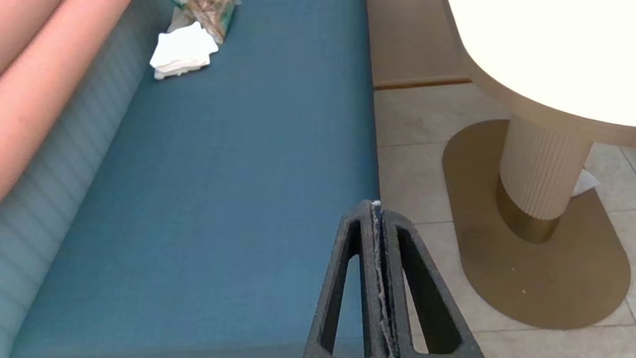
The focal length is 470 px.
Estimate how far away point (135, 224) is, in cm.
75.9
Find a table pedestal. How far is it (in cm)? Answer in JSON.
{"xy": [545, 262], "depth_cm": 113.4}
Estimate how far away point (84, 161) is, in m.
0.85
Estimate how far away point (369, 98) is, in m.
0.92
